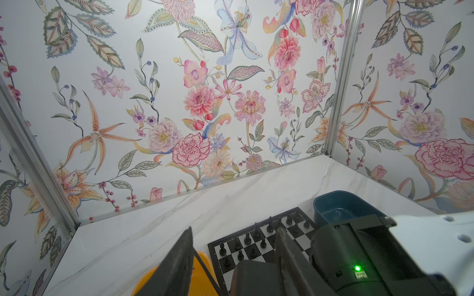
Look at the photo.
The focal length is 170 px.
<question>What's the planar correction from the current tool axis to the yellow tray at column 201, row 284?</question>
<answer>7.6 centimetres left, 36.6 centimetres down.</answer>
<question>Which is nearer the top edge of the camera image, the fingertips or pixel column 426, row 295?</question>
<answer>The fingertips.</answer>
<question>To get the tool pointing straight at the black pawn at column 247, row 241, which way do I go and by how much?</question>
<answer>4.0 centimetres right, 34.5 centimetres down.</answer>
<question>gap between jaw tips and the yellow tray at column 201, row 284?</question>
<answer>40.3 centimetres.</answer>
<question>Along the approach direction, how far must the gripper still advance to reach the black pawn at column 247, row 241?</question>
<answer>23.8 centimetres.</answer>
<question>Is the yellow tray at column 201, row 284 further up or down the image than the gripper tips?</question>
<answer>Down.</answer>
